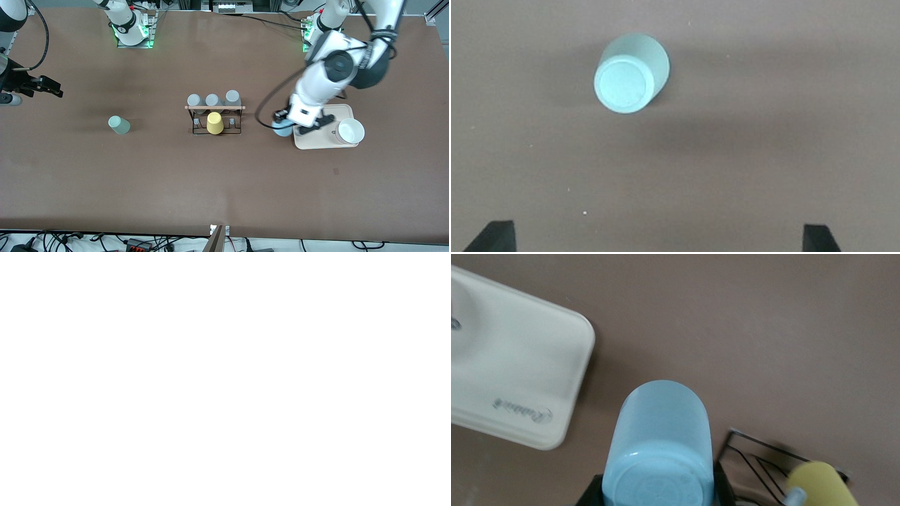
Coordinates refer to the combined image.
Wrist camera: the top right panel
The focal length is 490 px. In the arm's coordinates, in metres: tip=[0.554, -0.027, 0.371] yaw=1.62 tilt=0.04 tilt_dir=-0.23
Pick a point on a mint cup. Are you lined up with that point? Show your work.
Mint cup: at (631, 74)
Where the gripper would land: (687, 61)
Error right in the image ≈ -0.049 m
Error up in the image ≈ 0.001 m
Image right, in the arm's axes = (cos(yaw), sin(yaw)) = (cos(1.62), sin(1.62)) = (-0.049, 0.999)
Image up, in the arm's axes = (-sin(yaw), cos(yaw)) = (-0.999, -0.049)
Move = error right × image right + error up × image up = -0.049 × (-0.049, 0.999) + 0.001 × (-0.999, -0.049) = (0.001, -0.049) m
Goal = tip + move = (0.554, -0.027) + (0.001, -0.049) = (0.555, -0.076) m
Length of the move = √(0.001² + (-0.049)²) = 0.049 m
Lined up (within 0.02 m)? 0.049 ≥ 0.02, so no
